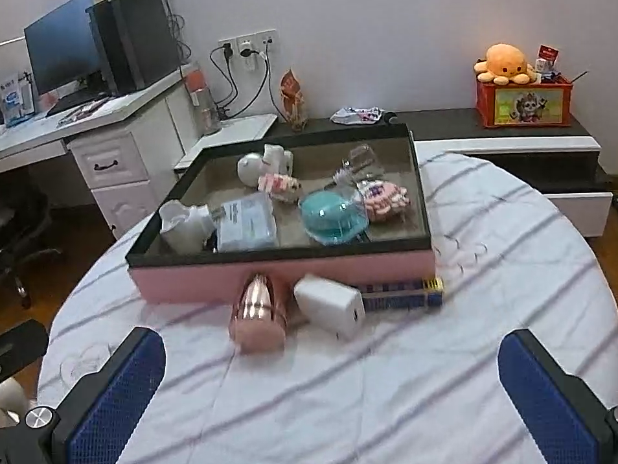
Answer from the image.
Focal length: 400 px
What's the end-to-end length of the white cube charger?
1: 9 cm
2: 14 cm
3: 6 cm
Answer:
3: 6 cm
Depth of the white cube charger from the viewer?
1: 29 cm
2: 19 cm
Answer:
1: 29 cm
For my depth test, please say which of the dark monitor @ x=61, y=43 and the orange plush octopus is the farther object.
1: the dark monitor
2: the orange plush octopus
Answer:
1: the dark monitor
